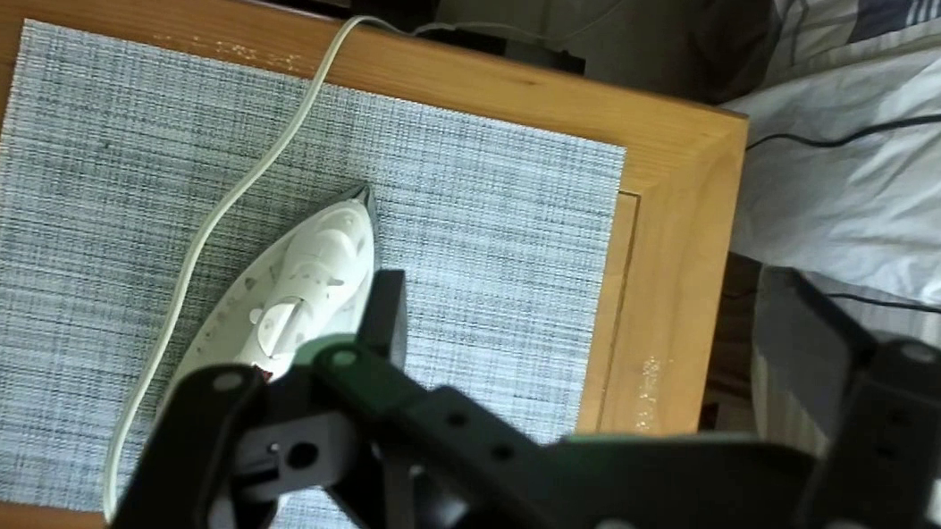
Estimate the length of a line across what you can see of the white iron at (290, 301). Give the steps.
Actual size ≈ 16.2 cm
Opposite edges: (171, 378), (374, 248)
Apparent size = √((374 - 171)² + (378 - 248)²) = 241 px
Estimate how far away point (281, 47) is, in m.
0.49
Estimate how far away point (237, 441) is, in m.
0.10
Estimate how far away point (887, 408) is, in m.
0.09
